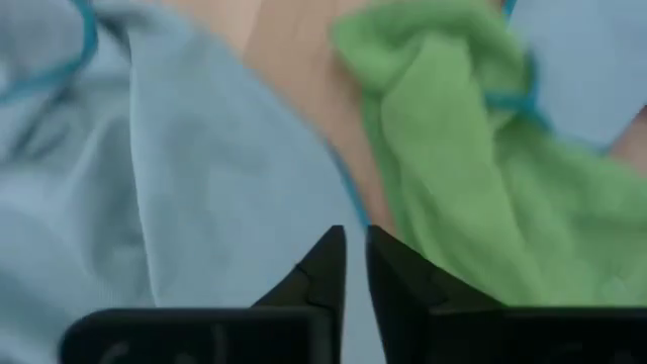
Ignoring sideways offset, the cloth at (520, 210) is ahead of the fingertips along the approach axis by 0.072 metres.
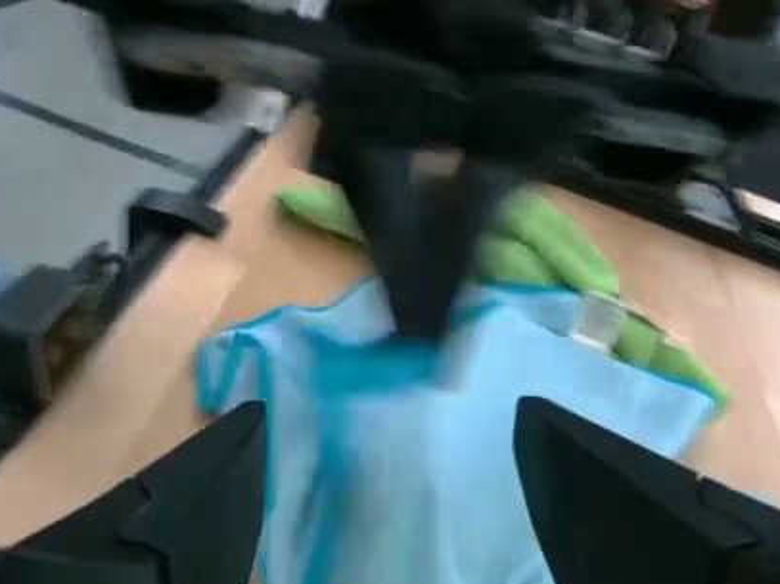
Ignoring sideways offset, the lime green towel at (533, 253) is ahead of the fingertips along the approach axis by 0.338 metres.
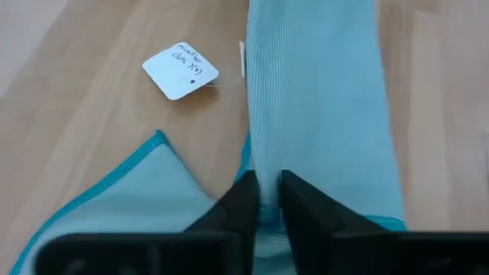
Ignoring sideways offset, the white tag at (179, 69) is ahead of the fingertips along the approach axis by 0.072 metres.
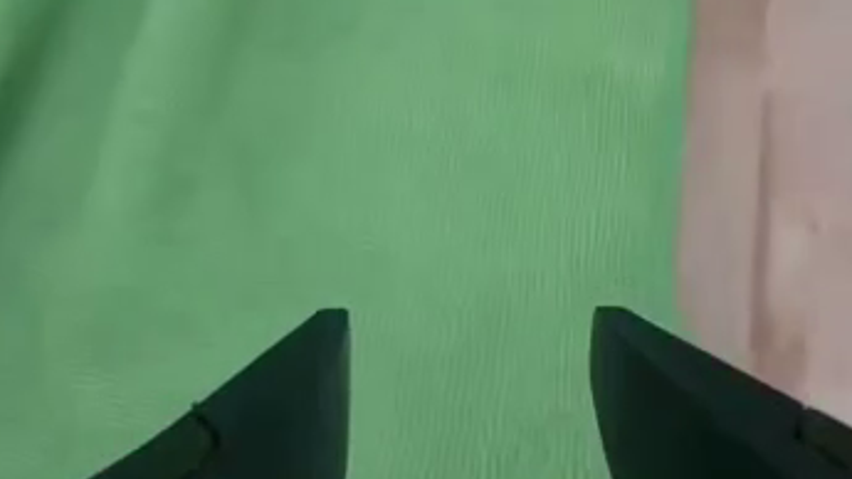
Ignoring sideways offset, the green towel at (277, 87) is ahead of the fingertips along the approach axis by 0.138 metres.
